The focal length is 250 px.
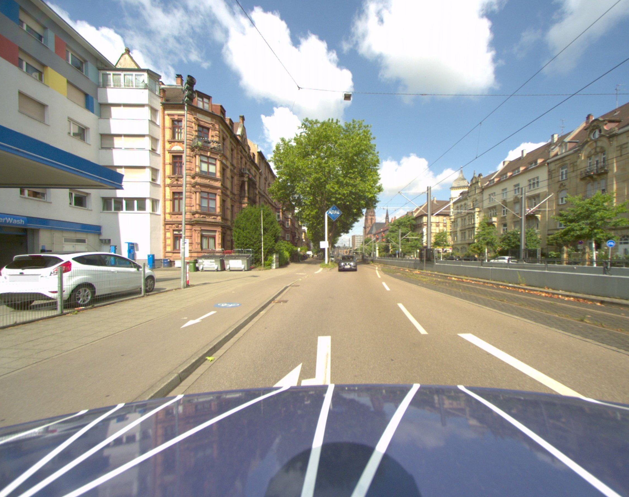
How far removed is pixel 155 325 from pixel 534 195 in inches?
2148

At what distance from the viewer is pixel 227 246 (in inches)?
1156

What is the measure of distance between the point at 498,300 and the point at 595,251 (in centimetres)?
3122

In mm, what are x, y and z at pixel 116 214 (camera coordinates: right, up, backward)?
(-17610, 3005, -24125)

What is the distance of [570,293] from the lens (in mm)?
7931

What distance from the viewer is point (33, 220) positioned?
1888 centimetres

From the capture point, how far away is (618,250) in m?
27.8

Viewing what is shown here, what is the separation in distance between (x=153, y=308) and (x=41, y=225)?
19248mm

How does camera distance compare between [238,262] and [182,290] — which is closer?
[182,290]

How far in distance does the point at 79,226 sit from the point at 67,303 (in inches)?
824

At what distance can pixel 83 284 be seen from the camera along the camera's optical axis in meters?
6.91

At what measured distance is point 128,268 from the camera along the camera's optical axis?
8.70 meters

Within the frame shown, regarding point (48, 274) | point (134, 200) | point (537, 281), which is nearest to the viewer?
point (48, 274)

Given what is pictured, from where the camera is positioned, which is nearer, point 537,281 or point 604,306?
point 604,306

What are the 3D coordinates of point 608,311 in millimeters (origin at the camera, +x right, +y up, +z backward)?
(7934, -1681, -6141)

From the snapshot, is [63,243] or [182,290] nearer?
[182,290]

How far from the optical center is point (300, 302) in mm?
9186

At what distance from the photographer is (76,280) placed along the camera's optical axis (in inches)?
267

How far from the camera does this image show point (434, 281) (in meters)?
13.4

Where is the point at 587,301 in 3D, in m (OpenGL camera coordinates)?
(8.26, -1.60, -6.96)

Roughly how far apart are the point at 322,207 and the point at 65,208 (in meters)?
27.0

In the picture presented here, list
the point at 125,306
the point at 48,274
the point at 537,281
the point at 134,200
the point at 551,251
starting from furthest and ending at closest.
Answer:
1. the point at 551,251
2. the point at 134,200
3. the point at 537,281
4. the point at 125,306
5. the point at 48,274

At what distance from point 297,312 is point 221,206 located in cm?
2323
